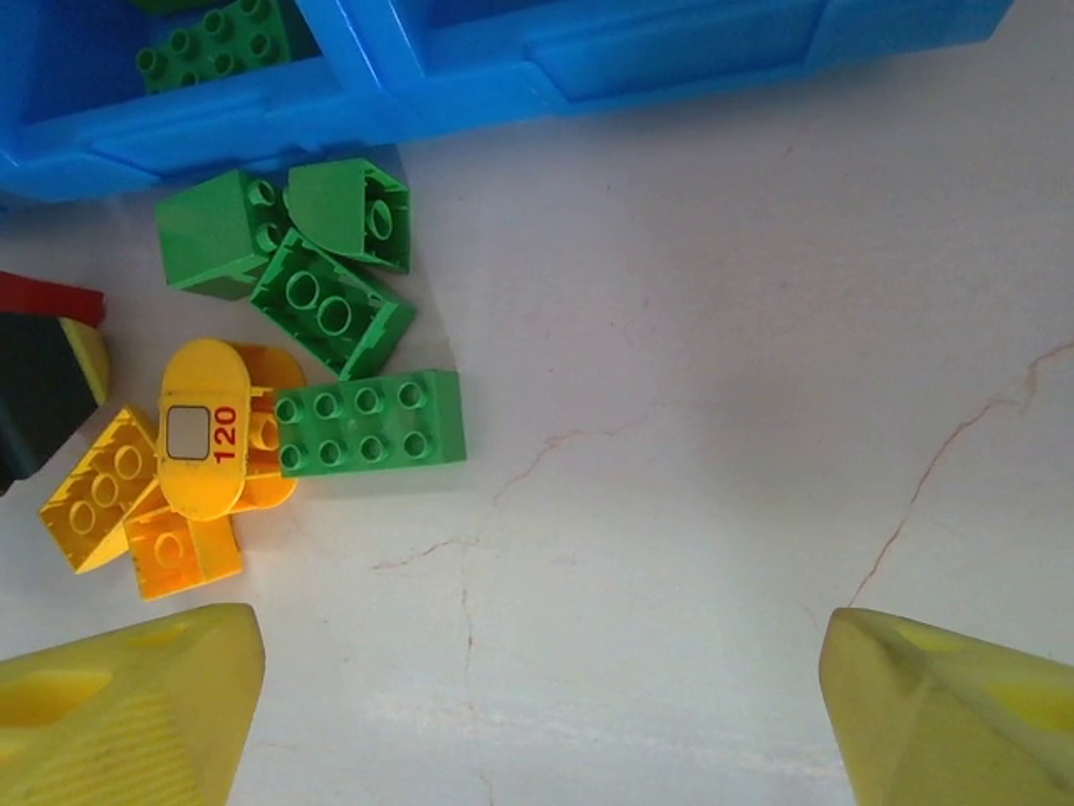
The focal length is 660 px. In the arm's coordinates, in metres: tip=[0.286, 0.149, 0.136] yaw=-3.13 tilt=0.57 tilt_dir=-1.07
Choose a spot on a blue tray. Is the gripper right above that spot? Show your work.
Blue tray: at (405, 68)
Going straight down, the gripper lands at: (651, 520)
Error right in the picture ≈ -0.056 m
Error up in the picture ≈ 0.124 m
Picture right, in the arm's axes = (cos(yaw), sin(yaw)) = (cos(-3.13), sin(-3.13)) = (-1.000, -0.012)
Picture up, in the arm's axes = (-sin(yaw), cos(yaw)) = (0.012, -1.000)
Move = error right · picture right + error up · picture up = -0.056 · (-1.000, -0.012) + 0.124 · (0.012, -1.000) = (0.057, -0.123) m
New position = tip + move = (0.286, 0.149) + (0.057, -0.123) = (0.343, 0.026) m
Distance to move = √(0.057² + (-0.123)²) = 0.136 m
Lined up (within 0.02 m)? 0.136 ≥ 0.02, so no
